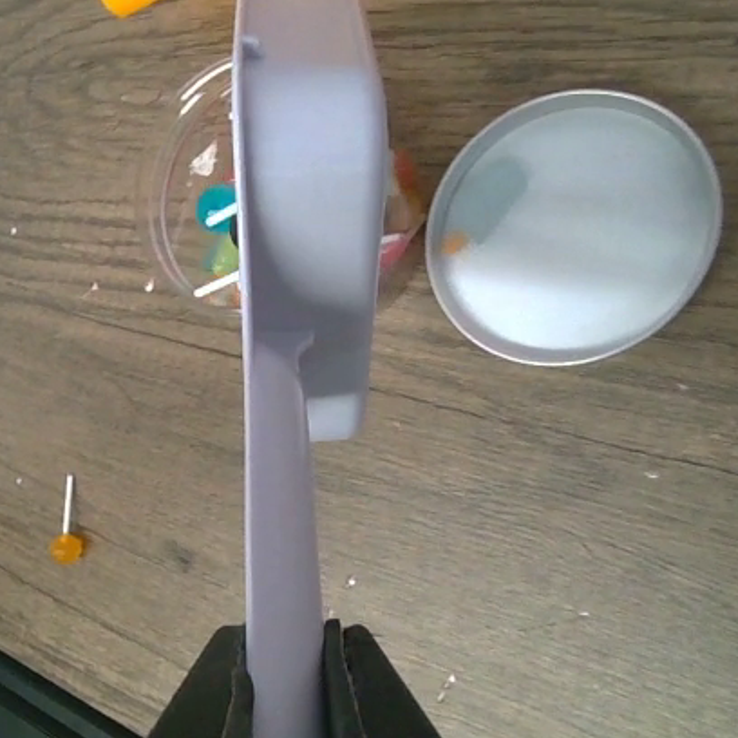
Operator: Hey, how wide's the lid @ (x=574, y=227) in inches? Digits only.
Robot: 3.4
